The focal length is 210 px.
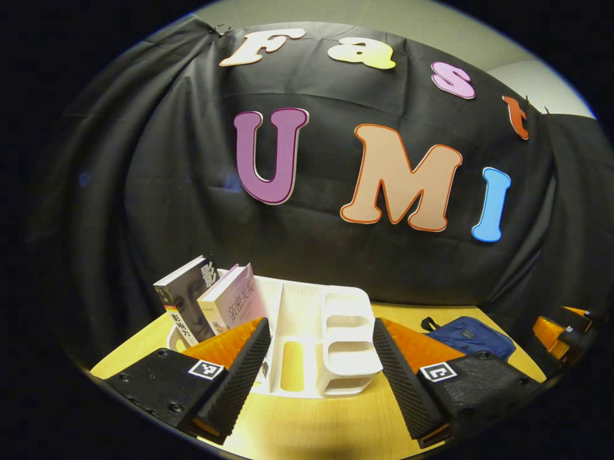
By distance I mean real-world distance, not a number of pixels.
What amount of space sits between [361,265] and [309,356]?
343mm

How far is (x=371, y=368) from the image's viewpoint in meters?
0.223

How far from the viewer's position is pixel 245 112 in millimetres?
513

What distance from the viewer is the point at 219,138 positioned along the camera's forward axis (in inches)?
21.41

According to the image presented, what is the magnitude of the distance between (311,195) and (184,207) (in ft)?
1.340

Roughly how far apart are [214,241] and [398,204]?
0.594 m

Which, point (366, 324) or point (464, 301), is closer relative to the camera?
point (366, 324)

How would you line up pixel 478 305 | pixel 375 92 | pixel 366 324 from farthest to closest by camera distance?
pixel 478 305, pixel 375 92, pixel 366 324

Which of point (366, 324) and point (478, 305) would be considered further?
point (478, 305)

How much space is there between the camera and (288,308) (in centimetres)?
43.7

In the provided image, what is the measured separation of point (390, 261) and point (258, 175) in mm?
489

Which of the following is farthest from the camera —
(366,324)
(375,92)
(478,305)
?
(478,305)

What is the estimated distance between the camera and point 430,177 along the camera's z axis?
0.479 meters

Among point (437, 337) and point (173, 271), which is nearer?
point (437, 337)

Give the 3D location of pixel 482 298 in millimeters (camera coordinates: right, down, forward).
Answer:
(725, 324, 575)

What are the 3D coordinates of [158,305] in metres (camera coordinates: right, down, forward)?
(-0.598, 0.328, 0.605)

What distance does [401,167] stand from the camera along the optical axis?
482mm

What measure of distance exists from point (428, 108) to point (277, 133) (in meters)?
0.457

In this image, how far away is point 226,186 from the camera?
0.581 m

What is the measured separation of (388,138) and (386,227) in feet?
0.930

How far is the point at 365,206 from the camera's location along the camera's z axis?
53.3cm

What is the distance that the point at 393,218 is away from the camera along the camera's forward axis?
1.753ft

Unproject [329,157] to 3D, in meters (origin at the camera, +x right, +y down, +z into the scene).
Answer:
(0.057, -0.218, 0.508)
